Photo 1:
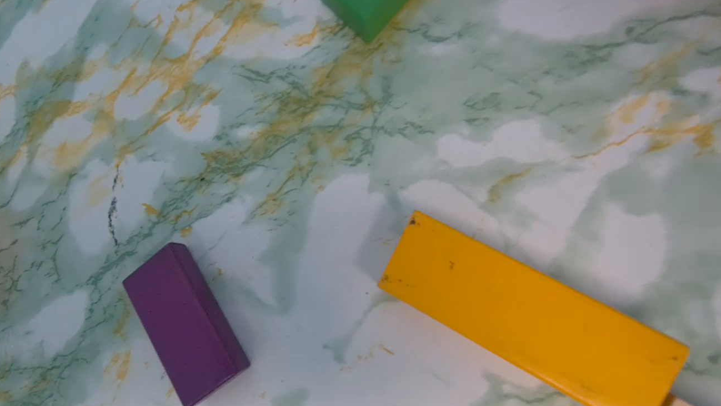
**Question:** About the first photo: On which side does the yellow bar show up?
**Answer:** right

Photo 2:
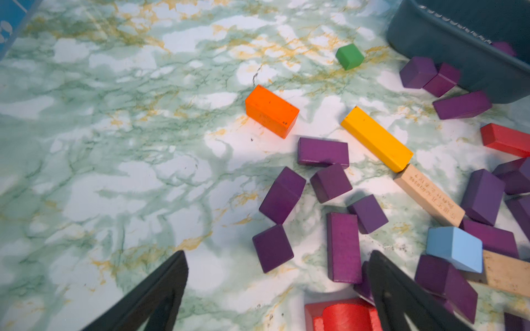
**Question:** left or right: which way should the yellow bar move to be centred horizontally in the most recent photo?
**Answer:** left

